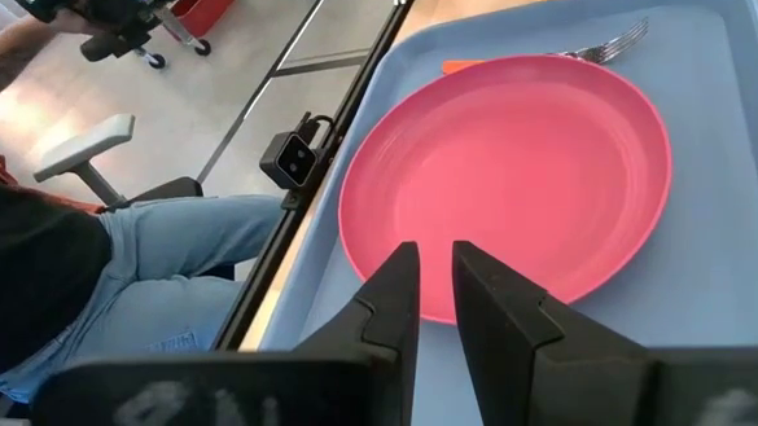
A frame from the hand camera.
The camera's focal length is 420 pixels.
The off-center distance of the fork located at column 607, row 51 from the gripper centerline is 173 mm to the right.
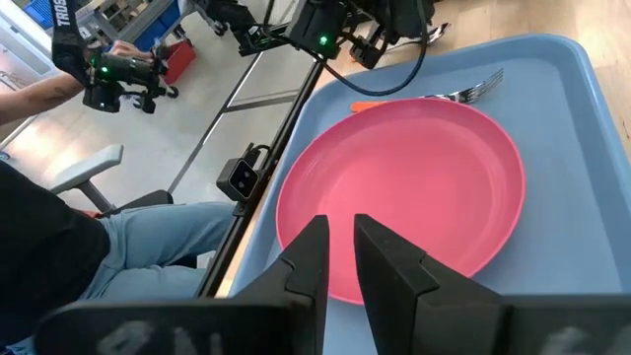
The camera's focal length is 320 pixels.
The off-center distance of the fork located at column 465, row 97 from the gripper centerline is 171 mm to the right.
